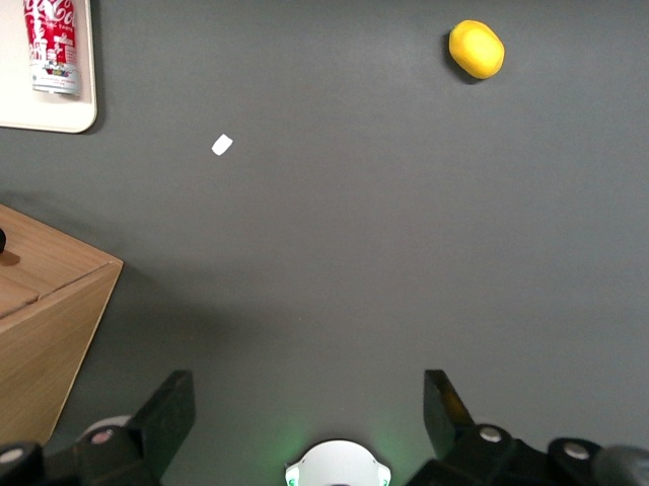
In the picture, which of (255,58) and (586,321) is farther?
(586,321)

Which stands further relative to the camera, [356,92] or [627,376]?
[627,376]

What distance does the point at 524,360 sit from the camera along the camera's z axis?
0.655 m

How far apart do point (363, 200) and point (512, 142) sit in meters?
0.233

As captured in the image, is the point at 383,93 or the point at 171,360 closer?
the point at 383,93

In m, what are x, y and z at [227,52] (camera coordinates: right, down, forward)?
(-0.139, -0.263, 0.531)

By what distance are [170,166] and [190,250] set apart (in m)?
0.128

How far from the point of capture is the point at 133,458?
0.085 metres

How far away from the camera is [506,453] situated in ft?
0.287

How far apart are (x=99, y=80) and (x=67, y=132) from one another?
88 millimetres

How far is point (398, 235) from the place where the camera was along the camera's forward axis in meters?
0.597

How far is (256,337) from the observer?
63.3 cm

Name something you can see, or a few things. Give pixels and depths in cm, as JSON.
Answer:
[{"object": "tray", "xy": [42, 110], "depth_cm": 54.3}]

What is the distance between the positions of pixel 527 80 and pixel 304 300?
1.504 feet

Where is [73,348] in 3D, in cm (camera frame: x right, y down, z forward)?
(-36.2, 14.9, 54.7)

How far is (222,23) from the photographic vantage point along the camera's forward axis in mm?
523

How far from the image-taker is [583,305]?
633 millimetres

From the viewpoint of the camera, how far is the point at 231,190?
576 mm
